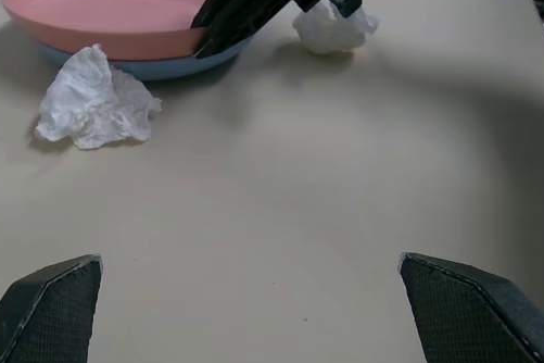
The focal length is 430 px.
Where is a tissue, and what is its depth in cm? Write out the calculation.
Location: (95, 104)
Edge pixels: (55, 79), (123, 139)
Apparent size = √((123 − 55)² + (139 − 79)²) = 91 px
Physical size ≈ 5.5 cm
Distance from the camera = focal length × physical size / apparent size = 430 × 5.5 / 91 = 26.0 cm
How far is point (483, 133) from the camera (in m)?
0.28
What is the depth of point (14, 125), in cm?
27.7
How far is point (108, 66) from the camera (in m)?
0.27
